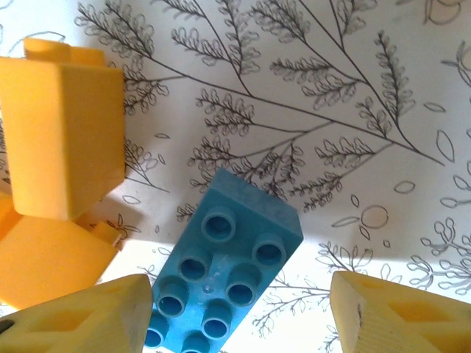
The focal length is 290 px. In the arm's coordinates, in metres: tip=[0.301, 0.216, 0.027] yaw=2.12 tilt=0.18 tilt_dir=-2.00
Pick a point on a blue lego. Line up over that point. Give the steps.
Blue lego: at (243, 233)
Spot straight below the gripper: (241, 285)
Error right in the picture: about 0.001 m
Error up in the picture: about 0.021 m
Picture right, in the arm's axes = (cos(yaw), sin(yaw)) = (cos(2.12), sin(2.12)) = (-0.522, 0.853)
Picture up, in the arm's axes = (-sin(yaw), cos(yaw)) = (-0.853, -0.522)
Move = error right * picture right + error up * picture up = 0.001 * (-0.522, 0.853) + 0.021 * (-0.853, -0.522) = (-0.018, -0.010) m
New position = tip + move = (0.301, 0.216) + (-0.018, -0.010) = (0.283, 0.206) m
Distance to move = sqrt((-0.018)^2 + (-0.010)^2) = 0.021 m
Lined up already (within 0.02 m)? 0.021 >= 0.02, so no
